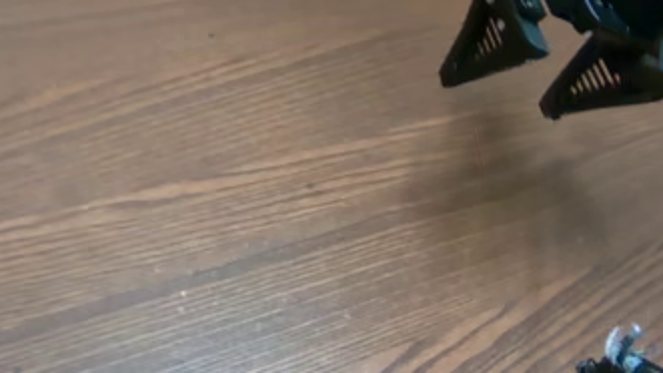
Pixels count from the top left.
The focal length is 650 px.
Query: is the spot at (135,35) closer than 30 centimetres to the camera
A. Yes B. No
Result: B
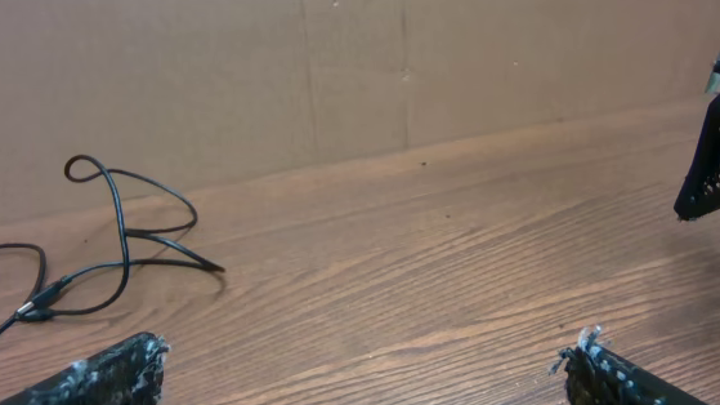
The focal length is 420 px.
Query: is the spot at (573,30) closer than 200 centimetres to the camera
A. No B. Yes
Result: B
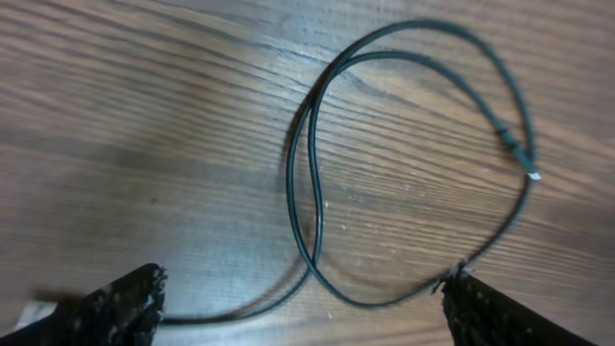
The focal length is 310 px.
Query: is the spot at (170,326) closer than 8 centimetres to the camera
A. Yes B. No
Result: B
